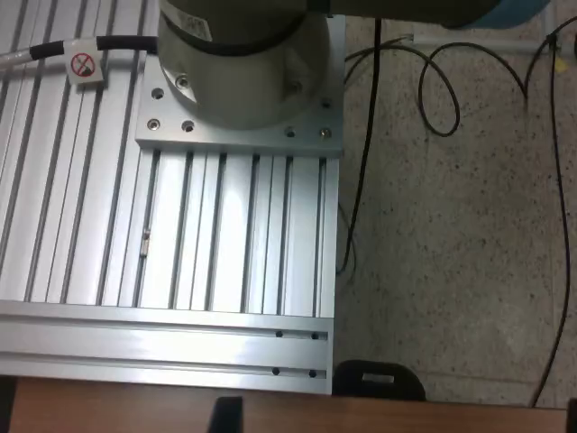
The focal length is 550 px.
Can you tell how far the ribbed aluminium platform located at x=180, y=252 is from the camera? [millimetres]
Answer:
479
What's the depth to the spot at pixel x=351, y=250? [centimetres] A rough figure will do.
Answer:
129
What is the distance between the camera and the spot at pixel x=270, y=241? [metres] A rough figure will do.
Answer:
0.48
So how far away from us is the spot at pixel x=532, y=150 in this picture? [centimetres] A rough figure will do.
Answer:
135
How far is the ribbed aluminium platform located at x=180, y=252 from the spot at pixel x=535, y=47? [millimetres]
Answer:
1285
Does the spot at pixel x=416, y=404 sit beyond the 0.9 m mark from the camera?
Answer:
No
